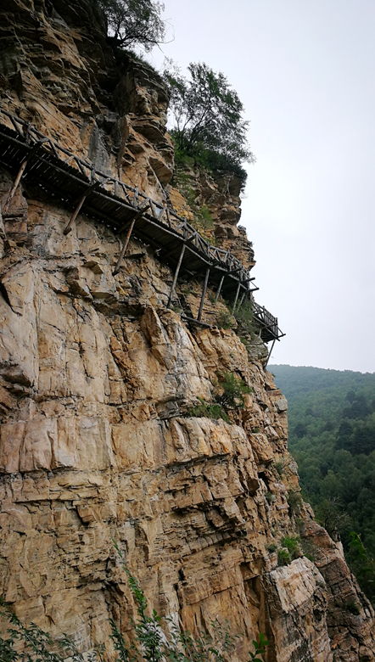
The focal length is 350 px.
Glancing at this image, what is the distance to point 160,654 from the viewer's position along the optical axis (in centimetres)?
428

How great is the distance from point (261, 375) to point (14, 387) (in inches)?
523

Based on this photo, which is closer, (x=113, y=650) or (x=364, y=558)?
(x=113, y=650)

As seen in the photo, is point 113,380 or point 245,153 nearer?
point 113,380

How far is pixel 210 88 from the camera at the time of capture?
77.2 feet

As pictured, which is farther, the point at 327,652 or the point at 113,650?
the point at 327,652

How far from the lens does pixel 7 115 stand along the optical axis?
9.32 metres

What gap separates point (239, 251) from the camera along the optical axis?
2102 cm

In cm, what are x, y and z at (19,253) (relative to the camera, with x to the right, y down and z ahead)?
(-407, -189, 856)

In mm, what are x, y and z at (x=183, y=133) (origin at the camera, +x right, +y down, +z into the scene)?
(-247, -12763, 22797)

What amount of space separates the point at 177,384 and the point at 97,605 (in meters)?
5.24

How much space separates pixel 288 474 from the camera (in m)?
18.1

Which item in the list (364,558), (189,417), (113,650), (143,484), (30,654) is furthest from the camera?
(364,558)

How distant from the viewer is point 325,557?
1652cm

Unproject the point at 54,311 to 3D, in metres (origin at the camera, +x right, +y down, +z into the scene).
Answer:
(-3.21, -0.46, 8.52)

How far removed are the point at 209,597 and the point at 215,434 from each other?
4.01 metres

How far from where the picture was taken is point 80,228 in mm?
10398

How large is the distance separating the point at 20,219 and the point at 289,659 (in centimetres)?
1421

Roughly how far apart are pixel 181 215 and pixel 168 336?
27.9 feet

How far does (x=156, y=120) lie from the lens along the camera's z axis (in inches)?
588

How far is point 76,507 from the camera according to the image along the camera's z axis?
710cm

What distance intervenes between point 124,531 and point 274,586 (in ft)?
18.9

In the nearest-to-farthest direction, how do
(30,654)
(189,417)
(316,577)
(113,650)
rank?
(30,654) < (113,650) < (189,417) < (316,577)
